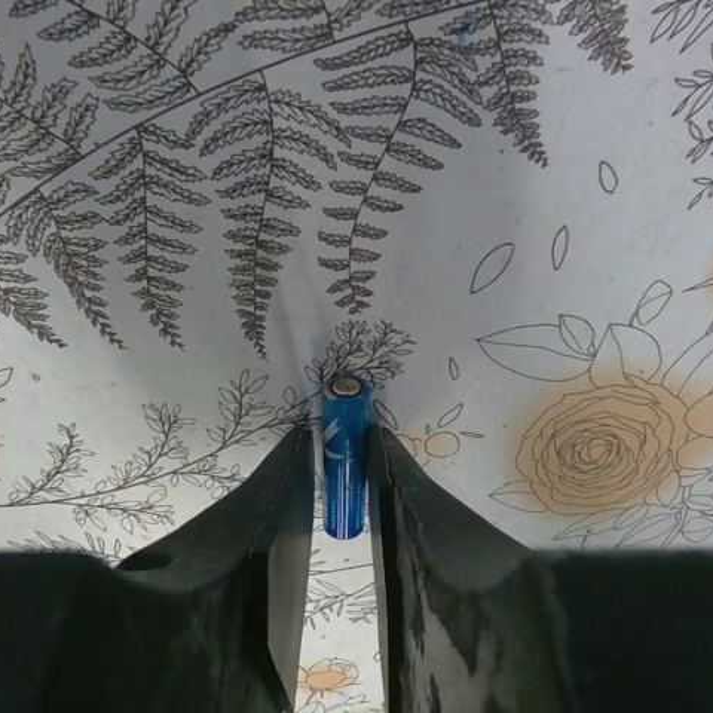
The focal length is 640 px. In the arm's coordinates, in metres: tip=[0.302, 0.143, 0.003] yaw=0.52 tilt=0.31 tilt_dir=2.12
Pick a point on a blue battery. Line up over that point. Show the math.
Blue battery: at (345, 461)
Going straight down, the gripper lands at: (339, 442)
Offset right in the picture ≈ 0.001 m
Offset up in the picture ≈ -0.002 m
Picture right, in the arm's axes = (cos(yaw), sin(yaw)) = (cos(0.52), sin(0.52)) = (0.868, 0.497)
Picture up, in the arm's axes = (-sin(yaw), cos(yaw)) = (-0.497, 0.868)
Move = offset right · picture right + offset up · picture up = 0.001 · (0.868, 0.497) + (-0.002) · (-0.497, 0.868) = (0.002, -0.001) m
New position = tip + move = (0.302, 0.143) + (0.002, -0.001) = (0.304, 0.142) m
Distance to move = √(0.002² + (-0.001)²) = 0.002 m
Lined up before the move (within 0.02 m)? 0.002 < 0.02, so yes
